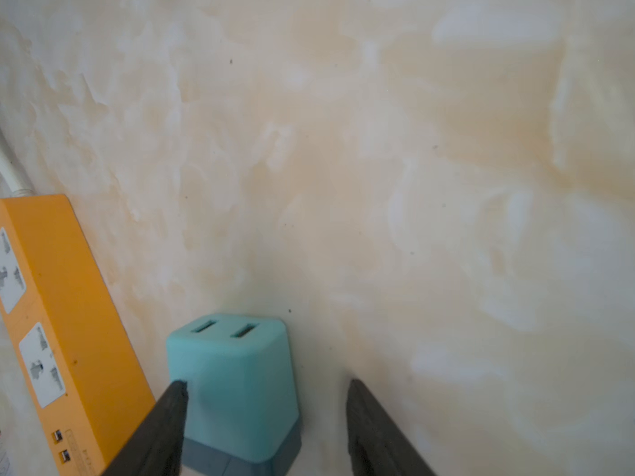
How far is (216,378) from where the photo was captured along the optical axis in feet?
0.286

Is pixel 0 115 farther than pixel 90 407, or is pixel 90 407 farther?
pixel 0 115

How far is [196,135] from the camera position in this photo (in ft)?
0.364

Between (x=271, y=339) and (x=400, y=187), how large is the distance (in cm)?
5.7

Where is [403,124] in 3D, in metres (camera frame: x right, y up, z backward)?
(0.022, 0.029, -0.086)

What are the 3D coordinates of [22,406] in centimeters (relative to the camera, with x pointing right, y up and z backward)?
(-22.9, -12.4, -20.6)

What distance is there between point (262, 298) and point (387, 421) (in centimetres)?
5.2

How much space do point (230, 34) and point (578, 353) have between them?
12.9 cm

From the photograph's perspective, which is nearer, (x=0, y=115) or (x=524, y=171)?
(x=524, y=171)

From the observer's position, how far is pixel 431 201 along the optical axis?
8.6cm

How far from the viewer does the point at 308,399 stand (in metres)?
0.108

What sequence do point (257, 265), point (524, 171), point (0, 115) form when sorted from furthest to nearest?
point (0, 115), point (257, 265), point (524, 171)

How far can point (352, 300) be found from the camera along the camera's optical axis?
98 millimetres

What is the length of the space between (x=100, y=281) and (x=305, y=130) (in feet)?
0.434

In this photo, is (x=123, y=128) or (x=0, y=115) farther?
(x=0, y=115)

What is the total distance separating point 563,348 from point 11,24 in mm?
285

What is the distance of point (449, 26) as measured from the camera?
0.079 meters

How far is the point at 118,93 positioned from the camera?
0.123 metres

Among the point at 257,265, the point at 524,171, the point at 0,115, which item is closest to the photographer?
the point at 524,171

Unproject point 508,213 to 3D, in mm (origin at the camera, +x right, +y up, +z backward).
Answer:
(45, 6, -81)

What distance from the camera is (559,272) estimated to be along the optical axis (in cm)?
8.0

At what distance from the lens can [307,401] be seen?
109 mm

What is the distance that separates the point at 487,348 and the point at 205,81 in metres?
0.119
